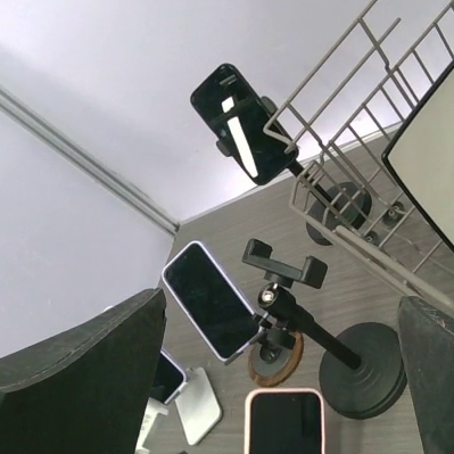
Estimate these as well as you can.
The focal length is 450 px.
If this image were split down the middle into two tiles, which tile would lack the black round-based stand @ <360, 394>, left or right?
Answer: Left.
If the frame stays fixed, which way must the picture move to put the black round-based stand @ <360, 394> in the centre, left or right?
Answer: Left.
